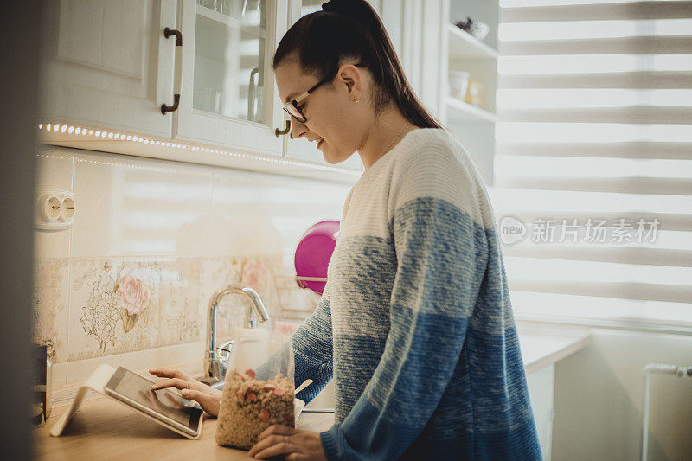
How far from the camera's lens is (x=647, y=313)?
8.50 ft

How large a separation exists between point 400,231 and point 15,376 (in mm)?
576

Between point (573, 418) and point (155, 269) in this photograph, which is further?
point (573, 418)

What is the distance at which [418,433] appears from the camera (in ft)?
2.60

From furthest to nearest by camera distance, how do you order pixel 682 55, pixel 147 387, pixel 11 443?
pixel 682 55 → pixel 147 387 → pixel 11 443

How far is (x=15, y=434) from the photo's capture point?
0.97 ft

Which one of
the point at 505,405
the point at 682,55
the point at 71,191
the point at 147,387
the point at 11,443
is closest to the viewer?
the point at 11,443

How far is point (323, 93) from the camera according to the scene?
1.03 meters

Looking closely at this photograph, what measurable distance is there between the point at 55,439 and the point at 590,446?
7.48ft

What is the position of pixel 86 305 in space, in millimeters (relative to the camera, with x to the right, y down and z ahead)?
(-587, 171, 1383)

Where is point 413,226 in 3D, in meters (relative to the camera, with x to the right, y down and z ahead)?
(0.09, -0.01, 0.80)

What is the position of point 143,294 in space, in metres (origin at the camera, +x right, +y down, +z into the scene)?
(-0.51, 0.16, 1.52)

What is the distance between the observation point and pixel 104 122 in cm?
103

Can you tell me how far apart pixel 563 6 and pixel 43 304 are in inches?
96.6

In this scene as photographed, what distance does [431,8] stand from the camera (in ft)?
7.16

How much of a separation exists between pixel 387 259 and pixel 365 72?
34 centimetres

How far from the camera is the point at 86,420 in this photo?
1074 millimetres

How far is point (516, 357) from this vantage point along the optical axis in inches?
35.2

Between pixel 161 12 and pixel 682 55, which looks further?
pixel 682 55

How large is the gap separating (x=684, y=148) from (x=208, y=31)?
2.14 metres

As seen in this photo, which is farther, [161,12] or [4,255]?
[161,12]

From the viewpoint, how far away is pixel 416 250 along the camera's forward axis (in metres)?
0.79

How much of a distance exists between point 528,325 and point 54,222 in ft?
6.75
